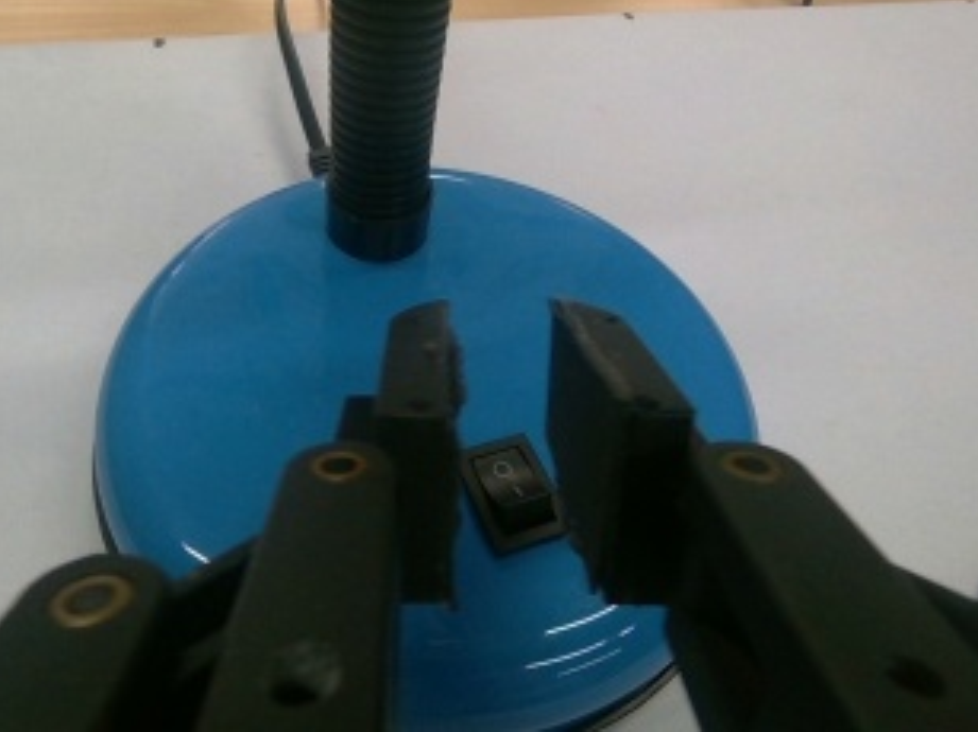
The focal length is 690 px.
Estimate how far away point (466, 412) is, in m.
0.135
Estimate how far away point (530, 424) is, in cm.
13.5
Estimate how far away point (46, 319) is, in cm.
17.3
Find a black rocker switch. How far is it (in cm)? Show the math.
Position in the image: (511, 491)
Endpoints: (495, 445), (527, 541)
Size in pixels = √((527 - 495)² + (541 - 445)²) = 101 px
Physical size ≈ 1.8 cm
Distance from the camera = focal length × physical size / size in pixels = 690 × 1.8 / 101 = 12.3 cm
